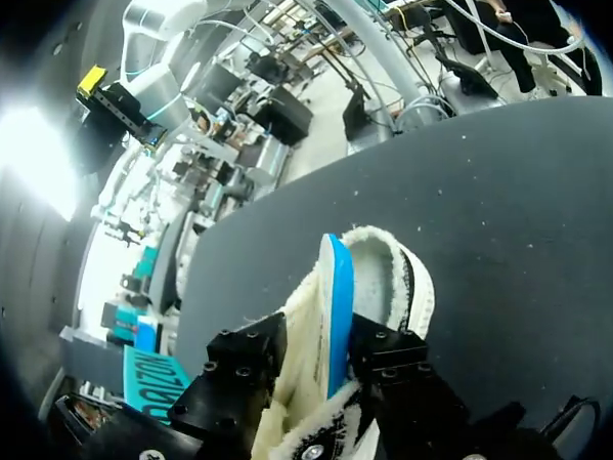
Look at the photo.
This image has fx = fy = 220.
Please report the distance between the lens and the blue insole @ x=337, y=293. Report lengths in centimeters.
9.2 cm

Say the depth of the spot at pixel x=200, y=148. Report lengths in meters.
1.902 m

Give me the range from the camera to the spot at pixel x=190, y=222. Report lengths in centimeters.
114.4 cm

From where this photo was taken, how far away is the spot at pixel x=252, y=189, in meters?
2.224 m

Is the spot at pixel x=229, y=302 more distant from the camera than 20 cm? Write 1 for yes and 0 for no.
1

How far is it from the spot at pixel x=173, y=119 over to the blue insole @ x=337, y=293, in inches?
18.4 in

